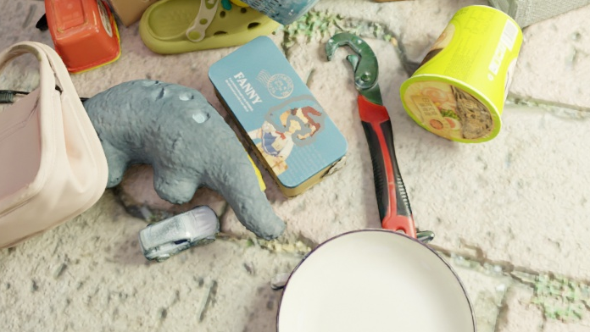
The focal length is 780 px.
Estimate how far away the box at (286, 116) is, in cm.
86.5
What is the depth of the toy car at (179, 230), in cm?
84.6
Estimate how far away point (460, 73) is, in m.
0.789
